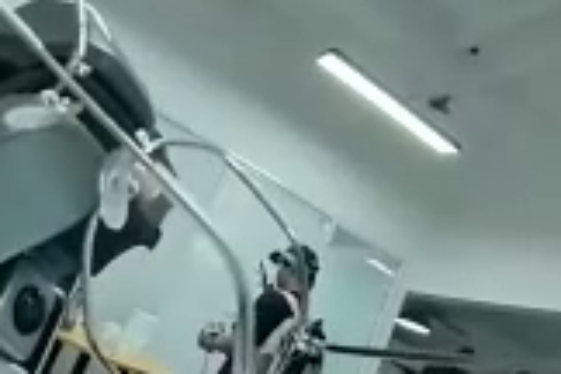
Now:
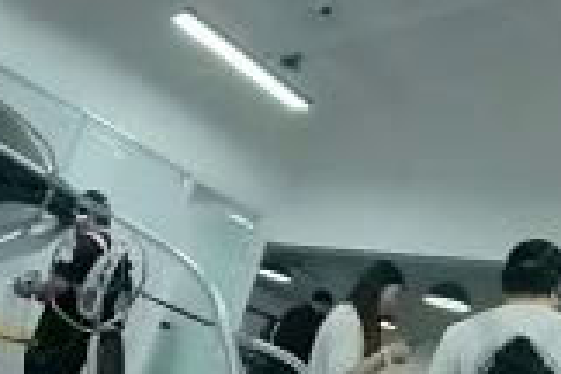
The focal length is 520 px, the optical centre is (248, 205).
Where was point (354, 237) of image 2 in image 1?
[500, 290]
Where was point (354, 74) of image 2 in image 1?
[506, 117]
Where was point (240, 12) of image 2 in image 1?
[386, 53]
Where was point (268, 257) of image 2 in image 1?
[408, 307]
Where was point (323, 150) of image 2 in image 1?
[472, 197]
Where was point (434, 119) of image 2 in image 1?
out of view
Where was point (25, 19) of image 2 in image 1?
[173, 60]
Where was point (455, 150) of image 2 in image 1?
out of view
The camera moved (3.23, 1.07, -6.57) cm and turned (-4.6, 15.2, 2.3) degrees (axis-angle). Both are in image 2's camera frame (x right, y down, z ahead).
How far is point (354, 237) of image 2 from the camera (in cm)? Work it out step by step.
Same point in image 1: (500, 290)
Lens distortion: too large to triangulate
Depth ≈ 450.8 cm
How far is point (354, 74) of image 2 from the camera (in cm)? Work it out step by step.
Same point in image 1: (506, 117)
Lens distortion: too large to triangulate
Depth ≈ 453.2 cm
